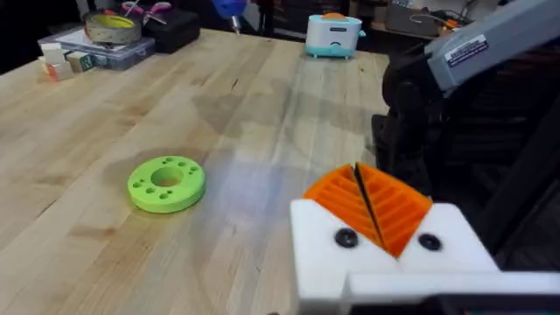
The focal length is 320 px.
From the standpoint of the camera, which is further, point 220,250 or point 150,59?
point 150,59

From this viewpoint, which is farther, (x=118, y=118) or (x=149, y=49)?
(x=149, y=49)

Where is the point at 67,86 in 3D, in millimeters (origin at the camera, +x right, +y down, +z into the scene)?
(-386, -137, 586)

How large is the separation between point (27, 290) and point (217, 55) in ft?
2.046

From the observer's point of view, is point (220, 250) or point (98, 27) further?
point (98, 27)

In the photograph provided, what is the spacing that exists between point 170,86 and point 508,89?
1.087m

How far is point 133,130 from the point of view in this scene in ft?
1.603

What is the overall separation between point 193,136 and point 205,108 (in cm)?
9.5

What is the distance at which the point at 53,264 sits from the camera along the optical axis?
0.301 metres

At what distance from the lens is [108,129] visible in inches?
19.09

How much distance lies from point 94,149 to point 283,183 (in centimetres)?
26.8

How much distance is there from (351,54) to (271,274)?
66.9 cm

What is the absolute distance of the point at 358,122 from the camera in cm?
57.4

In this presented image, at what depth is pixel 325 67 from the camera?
2.546 feet

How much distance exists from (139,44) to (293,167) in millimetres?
479

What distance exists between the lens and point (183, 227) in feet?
1.145

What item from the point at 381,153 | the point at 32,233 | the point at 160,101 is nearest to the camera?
the point at 32,233

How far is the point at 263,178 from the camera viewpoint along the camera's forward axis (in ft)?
1.396

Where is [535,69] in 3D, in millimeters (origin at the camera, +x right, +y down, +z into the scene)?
(826, -293, 1022)

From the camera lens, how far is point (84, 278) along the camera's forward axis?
292mm

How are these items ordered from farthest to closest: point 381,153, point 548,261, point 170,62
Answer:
point 548,261
point 170,62
point 381,153

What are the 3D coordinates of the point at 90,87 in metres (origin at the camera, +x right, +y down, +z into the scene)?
(-0.347, -0.137, 0.591)

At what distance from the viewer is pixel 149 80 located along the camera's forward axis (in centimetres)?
63.2
